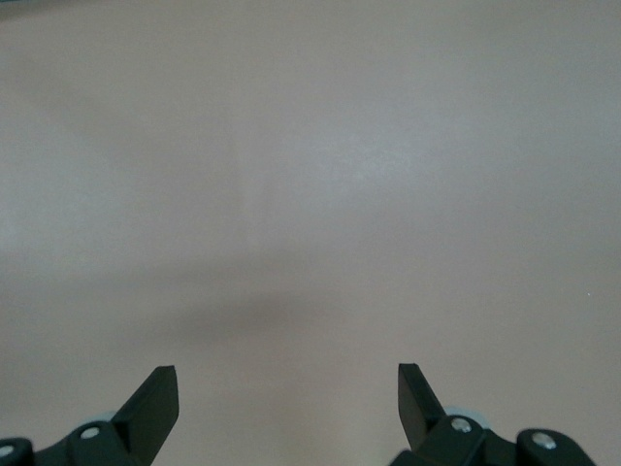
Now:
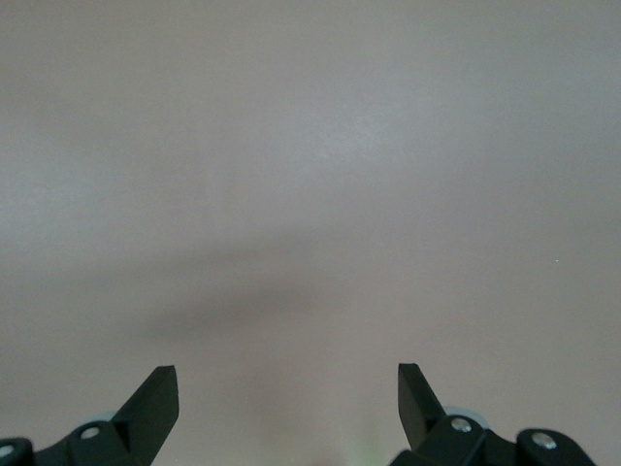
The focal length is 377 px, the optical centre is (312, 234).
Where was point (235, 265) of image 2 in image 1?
[266, 280]
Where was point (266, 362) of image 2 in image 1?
[290, 380]
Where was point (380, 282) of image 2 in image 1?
[409, 305]
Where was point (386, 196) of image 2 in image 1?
[420, 220]
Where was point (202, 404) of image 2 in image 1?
[223, 419]
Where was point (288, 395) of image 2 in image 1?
[310, 415]
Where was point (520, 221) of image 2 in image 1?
[552, 252]
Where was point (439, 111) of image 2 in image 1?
[475, 140]
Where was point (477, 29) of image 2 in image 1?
[516, 64]
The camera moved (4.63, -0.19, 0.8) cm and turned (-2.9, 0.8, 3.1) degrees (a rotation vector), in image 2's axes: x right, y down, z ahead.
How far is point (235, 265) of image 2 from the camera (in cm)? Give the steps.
In image 1: (266, 280)
Lens distortion: small
Corrected for the turn = (266, 280) rotated by (2.9, -0.8, -3.1) degrees = (263, 263)
Shift in x = 263 − 235 = 28 px
Pixels from centre = 263 − 312 = -49 px
Depth = (focal length × move right − pixels from centre × move ahead) / shift = (377 × 4.63 − (-49) × 0.8) / 28 = (1745.51 − (-39.2)) / 28 = 1784.71 / 28 = 63.7 cm
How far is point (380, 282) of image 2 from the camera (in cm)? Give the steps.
In image 1: (409, 305)
Lens distortion: small
Corrected for the turn = (409, 305) rotated by (2.9, -0.8, -3.1) degrees = (406, 280)
Shift in x = 406 − 380 = 26 px
Pixels from centre = 406 − 312 = 94 px
Depth = (focal length × move right − pixels from centre × move ahead) / shift = (377 × 4.63 − 94 × 0.8) / 26 = (1745.51 − 75.2) / 26 = 1670.31 / 26 = 64.2 cm
